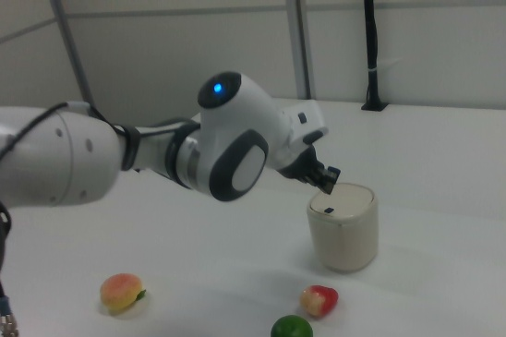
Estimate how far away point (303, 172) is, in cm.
93.0
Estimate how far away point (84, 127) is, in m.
0.610
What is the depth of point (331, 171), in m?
0.971
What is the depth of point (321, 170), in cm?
95.6
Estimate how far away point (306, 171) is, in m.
0.932
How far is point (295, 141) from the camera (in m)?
0.860
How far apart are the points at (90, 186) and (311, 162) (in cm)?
40.6
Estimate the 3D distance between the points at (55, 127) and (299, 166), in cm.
41.7
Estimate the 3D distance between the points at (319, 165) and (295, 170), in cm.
5.0
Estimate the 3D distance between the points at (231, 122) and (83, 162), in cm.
23.1
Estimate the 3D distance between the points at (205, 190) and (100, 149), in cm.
20.4
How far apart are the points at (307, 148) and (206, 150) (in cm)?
20.1
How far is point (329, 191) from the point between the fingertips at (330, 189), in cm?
1.4
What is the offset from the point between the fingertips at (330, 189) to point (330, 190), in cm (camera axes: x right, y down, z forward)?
-0.1, 0.3, -2.1
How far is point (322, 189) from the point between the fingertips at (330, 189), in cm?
2.8
